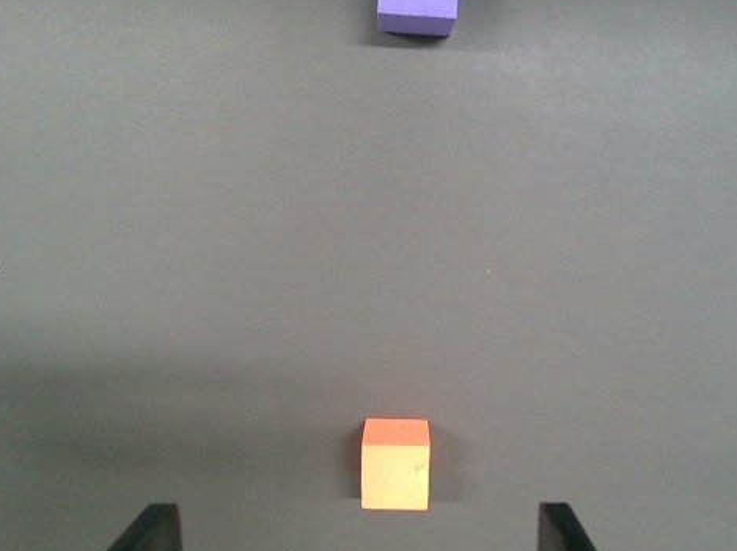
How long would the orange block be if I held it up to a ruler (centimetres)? around 8.2cm
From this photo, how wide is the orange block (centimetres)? around 5.8cm
